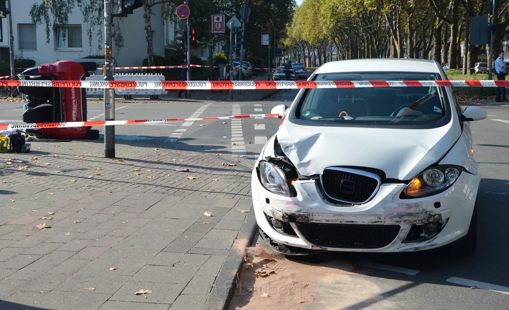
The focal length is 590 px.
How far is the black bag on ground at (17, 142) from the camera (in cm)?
1010.2
